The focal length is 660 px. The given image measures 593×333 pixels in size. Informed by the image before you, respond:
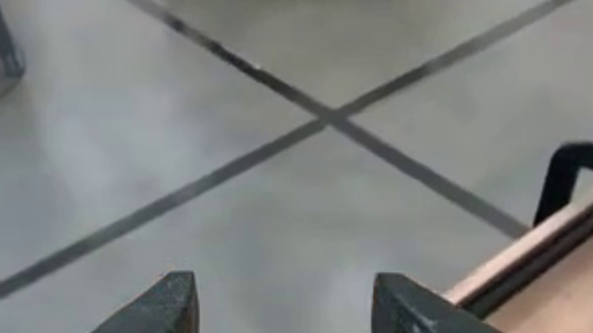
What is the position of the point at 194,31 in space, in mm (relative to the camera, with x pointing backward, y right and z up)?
(-3124, -495, 645)

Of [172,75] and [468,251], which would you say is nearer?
[468,251]

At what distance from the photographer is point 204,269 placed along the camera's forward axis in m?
1.875

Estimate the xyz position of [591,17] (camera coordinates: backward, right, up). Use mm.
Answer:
(-2919, 1242, 630)

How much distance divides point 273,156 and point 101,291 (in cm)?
77.6

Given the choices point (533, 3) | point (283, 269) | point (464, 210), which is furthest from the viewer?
point (533, 3)

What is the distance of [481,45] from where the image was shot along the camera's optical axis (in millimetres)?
2811

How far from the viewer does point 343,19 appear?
10.203ft

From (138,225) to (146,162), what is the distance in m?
0.332

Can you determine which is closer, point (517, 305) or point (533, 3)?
point (517, 305)

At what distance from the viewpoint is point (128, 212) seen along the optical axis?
209.7 centimetres

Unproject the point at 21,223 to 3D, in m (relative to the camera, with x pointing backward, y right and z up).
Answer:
(-2.092, -0.920, -0.188)

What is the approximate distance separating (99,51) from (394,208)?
1729 mm

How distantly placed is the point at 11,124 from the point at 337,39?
144.9 centimetres

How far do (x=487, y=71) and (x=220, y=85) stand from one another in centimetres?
105.3

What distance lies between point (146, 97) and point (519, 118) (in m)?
1.436

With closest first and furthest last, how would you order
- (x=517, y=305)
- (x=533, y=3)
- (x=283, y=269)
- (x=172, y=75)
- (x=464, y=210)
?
(x=517, y=305) < (x=283, y=269) < (x=464, y=210) < (x=172, y=75) < (x=533, y=3)

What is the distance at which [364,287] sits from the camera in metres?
1.789

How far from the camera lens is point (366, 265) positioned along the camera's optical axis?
1.858 meters

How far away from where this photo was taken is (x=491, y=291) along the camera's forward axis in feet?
2.064

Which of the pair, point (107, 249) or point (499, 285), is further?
point (107, 249)

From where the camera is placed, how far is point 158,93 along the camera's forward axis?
8.856 ft

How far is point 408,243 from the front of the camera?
1.916m
